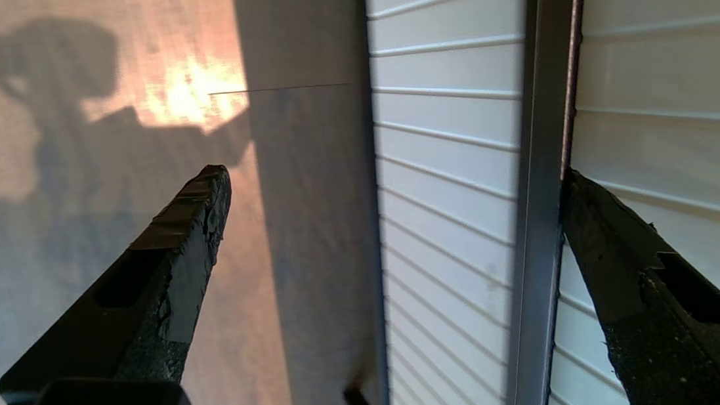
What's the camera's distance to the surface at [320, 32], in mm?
341 mm
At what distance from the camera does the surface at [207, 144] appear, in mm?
330 mm
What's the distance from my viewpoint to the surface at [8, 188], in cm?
28.6 cm
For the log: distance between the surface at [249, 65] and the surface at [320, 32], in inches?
2.5 in
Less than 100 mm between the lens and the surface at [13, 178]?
no
